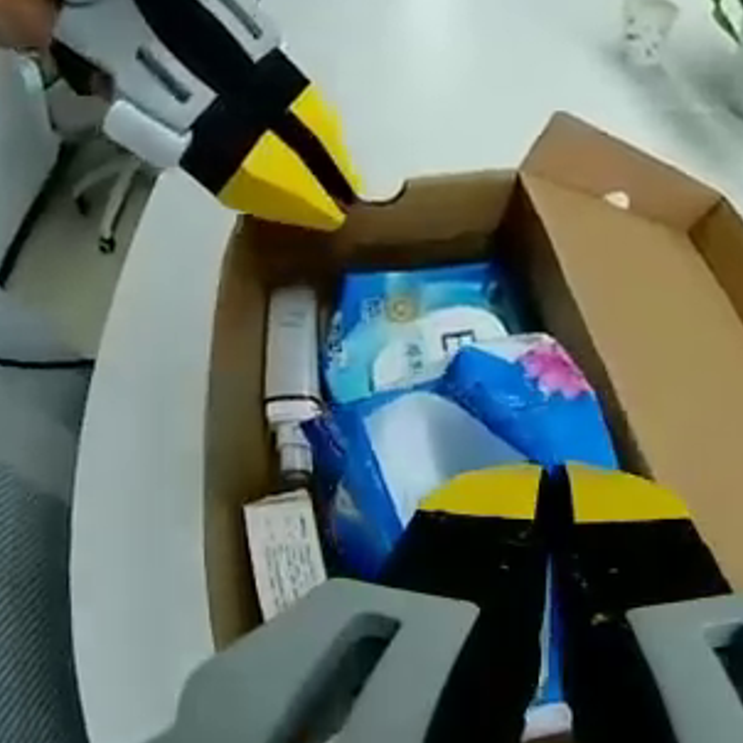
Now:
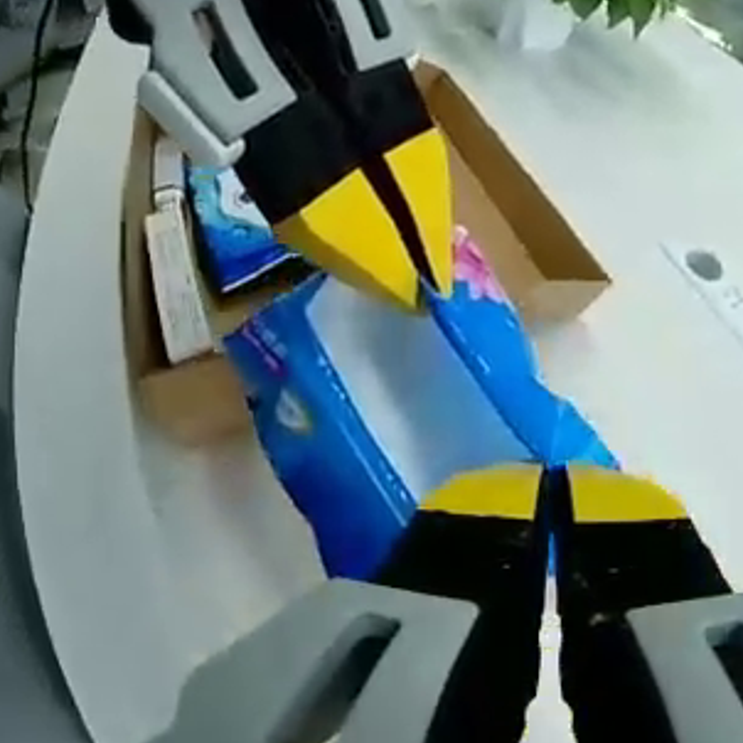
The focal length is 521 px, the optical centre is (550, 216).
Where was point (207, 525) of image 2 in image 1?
out of view
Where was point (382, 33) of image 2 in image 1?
moved
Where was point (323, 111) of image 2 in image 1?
moved
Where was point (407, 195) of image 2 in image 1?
moved
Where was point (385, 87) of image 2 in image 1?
moved
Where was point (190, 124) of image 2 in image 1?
moved
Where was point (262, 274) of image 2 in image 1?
hidden
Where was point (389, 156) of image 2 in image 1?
moved
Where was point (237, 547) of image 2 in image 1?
out of view
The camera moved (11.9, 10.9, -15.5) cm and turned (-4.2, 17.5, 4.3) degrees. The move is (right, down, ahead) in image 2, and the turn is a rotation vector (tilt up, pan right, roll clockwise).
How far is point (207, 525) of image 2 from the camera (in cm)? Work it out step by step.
Match in image 1: out of view, so can't triangulate
Depth by eye ≈ 20.3 cm
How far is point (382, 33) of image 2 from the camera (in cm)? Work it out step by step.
Match in image 1: it moved, so can't triangulate
Depth by eye ≈ 13.4 cm
